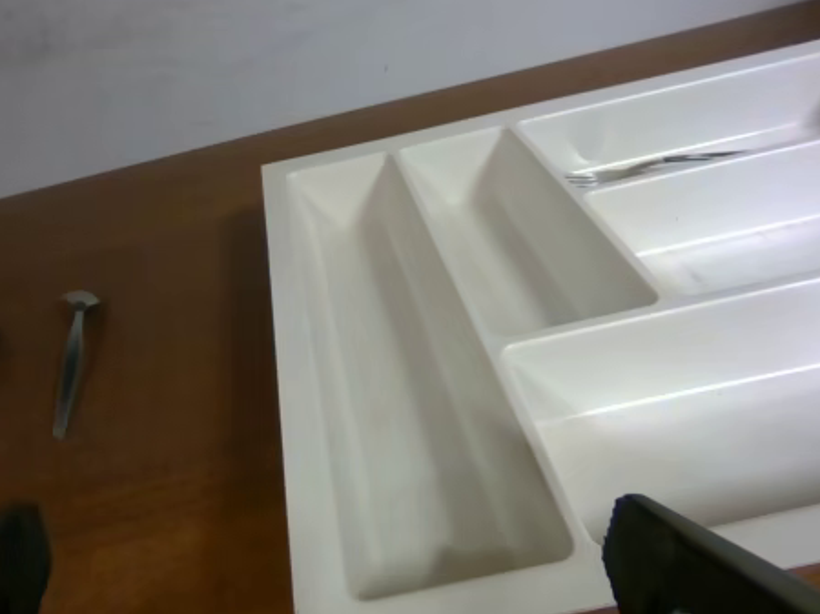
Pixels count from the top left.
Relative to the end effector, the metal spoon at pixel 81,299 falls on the left.
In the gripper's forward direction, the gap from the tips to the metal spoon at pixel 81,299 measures 31.8 centimetres.
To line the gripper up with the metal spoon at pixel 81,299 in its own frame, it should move 18.2 centimetres to the left and 10.2 centimetres down.
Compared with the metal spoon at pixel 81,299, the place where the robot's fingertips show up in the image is lower.
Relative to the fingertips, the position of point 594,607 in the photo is lower.
